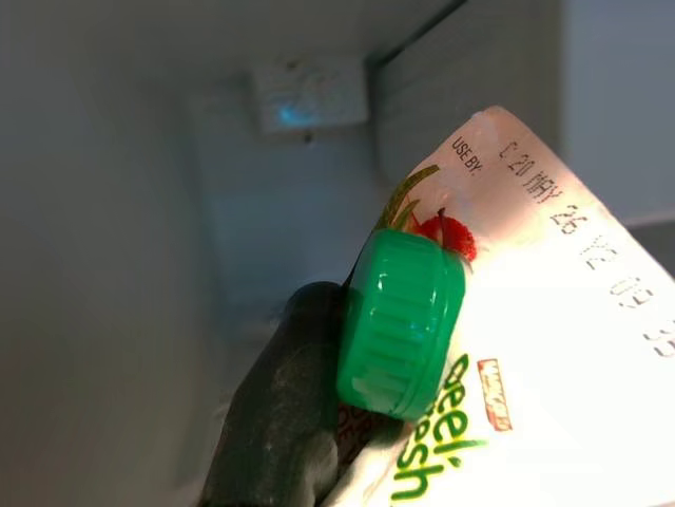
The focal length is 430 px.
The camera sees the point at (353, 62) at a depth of 0.319 m.
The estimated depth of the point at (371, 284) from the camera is 0.062 m.
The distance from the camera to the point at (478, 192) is 0.075 m.
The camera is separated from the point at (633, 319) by 0.058 m.
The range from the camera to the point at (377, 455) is 0.064 m.
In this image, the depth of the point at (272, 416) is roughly 0.059 m.
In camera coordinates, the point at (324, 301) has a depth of 0.073 m.
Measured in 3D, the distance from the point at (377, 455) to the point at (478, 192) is 0.046 m.
